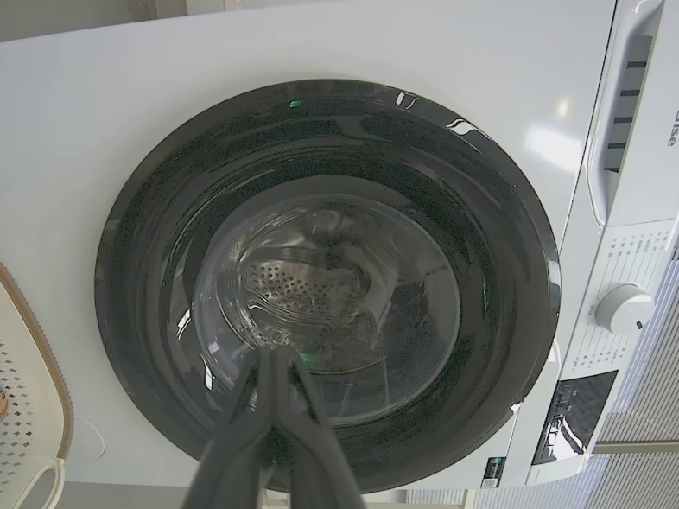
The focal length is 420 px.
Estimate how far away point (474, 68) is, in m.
0.33
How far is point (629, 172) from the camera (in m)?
0.37
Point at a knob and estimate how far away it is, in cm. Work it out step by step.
Pixel: (625, 308)
Opposite edges: (610, 331), (639, 288)
Size in the image = √((639 − 610)² + (331 − 288)²) = 52 px
True size ≈ 5.2 cm
Distance = focal length × true size / size in the image = 420 × 5.2 / 52 = 42.0 cm
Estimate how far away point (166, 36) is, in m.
0.34
